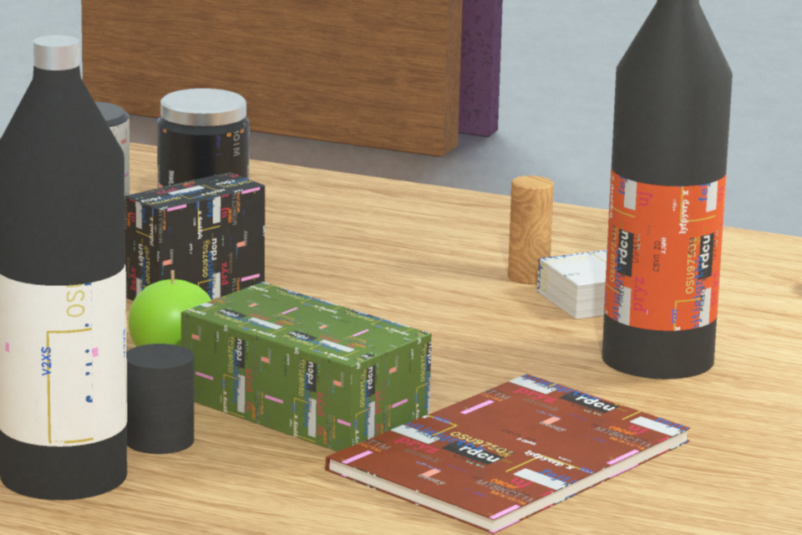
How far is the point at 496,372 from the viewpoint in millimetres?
2160

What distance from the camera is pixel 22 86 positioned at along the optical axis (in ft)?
17.17

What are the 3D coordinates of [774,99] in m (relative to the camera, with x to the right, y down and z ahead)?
(0.700, -0.316, 5.272)

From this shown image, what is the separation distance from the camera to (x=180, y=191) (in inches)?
89.96

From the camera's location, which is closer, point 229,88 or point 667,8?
point 667,8

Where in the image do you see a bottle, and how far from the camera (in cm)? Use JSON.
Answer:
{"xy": [62, 288], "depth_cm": 186.4}

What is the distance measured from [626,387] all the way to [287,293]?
267mm

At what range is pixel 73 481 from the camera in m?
1.91

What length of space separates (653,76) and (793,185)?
8.920 ft

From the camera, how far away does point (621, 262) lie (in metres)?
2.14

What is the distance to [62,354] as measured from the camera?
187.9cm

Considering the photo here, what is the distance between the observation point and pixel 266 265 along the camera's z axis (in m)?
2.38

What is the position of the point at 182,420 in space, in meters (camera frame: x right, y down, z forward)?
(-0.155, 0.109, 1.993)

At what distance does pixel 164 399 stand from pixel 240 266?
13.59 inches

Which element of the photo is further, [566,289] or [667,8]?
[566,289]

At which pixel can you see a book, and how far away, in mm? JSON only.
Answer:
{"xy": [508, 452], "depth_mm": 1983}

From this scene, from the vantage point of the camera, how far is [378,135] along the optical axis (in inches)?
192.65

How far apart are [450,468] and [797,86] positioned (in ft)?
11.53

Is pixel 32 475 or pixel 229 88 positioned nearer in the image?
pixel 32 475
